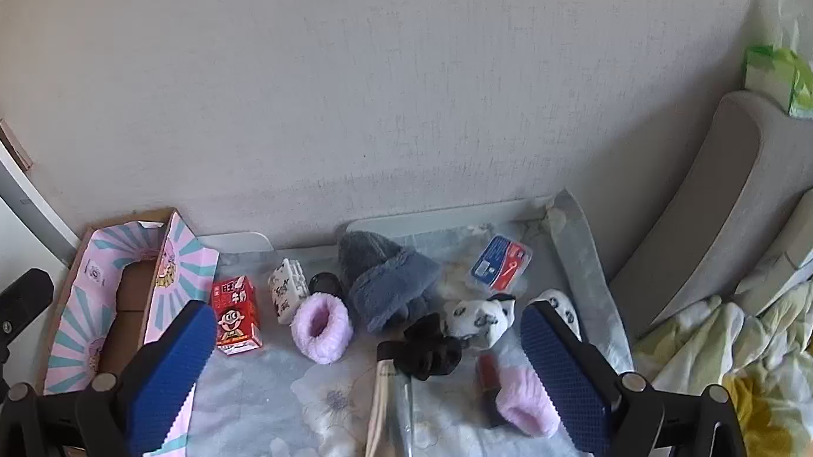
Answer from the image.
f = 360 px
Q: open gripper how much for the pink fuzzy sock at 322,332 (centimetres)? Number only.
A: 6.0
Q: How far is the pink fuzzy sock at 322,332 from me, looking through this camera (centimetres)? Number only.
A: 32.6
